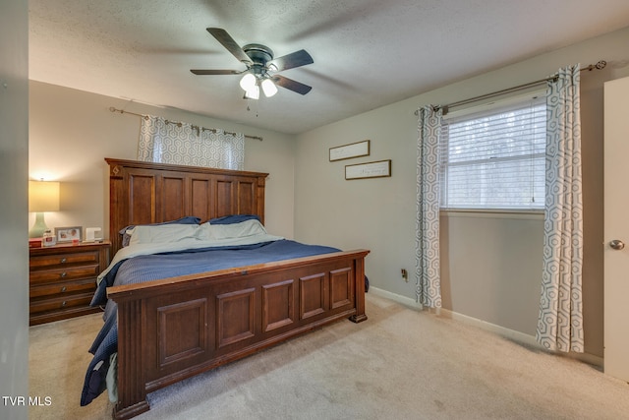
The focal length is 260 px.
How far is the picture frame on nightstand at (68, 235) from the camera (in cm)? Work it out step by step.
Opposite edges: (55, 235), (82, 234)
Actual size ≈ 30.4 cm
Size in pixels = √((82 - 55)² + (235 - 234)²) = 27 px
Distance = focal length × actual size / size in pixels = 260 × 30.4 / 27 = 292.7 cm
